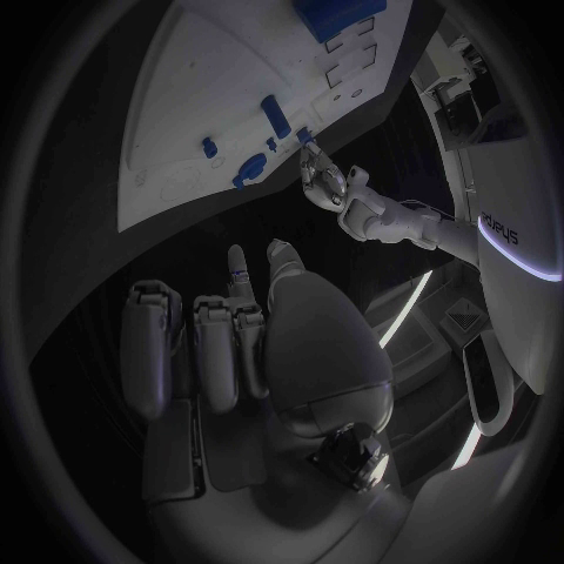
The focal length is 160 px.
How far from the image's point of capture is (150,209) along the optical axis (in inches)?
6.77

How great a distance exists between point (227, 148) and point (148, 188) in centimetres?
11.4

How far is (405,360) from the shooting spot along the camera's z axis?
4.764 feet

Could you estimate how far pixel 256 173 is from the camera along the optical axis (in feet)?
0.957

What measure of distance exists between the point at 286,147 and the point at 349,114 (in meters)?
0.187

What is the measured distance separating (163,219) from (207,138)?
0.176 meters

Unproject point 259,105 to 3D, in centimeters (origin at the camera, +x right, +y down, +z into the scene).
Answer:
(-2.0, -14.3, 12.2)

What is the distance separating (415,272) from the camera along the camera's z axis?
109.4 cm

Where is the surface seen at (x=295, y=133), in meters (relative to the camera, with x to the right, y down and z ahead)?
(0.032, -0.219, 0.244)

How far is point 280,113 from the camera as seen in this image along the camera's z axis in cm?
12.5

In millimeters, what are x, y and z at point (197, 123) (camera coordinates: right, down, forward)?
(-69, -108, 99)

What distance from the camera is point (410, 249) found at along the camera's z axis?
1.045m

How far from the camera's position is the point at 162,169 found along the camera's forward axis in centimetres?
13.1

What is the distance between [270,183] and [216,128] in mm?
440

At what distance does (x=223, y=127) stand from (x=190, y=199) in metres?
0.153

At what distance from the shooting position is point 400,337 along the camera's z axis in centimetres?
170.0

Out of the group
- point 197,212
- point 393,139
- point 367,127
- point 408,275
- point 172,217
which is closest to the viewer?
point 172,217

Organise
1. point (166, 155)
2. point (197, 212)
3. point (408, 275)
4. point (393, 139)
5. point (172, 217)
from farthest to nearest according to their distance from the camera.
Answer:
point (408, 275) > point (393, 139) > point (197, 212) > point (172, 217) > point (166, 155)

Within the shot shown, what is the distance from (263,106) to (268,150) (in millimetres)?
165

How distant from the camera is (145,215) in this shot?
171 millimetres

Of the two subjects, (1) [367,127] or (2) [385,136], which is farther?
(2) [385,136]

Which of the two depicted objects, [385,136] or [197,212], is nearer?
[197,212]

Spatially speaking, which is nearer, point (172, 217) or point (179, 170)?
point (179, 170)
